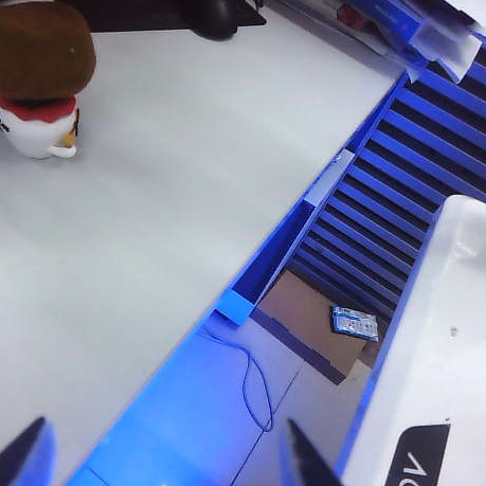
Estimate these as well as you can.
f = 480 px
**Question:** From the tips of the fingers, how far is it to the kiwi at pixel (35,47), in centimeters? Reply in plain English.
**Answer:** Estimated at 25.2 centimeters.

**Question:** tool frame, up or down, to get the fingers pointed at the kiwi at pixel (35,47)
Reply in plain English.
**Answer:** You'd move up.

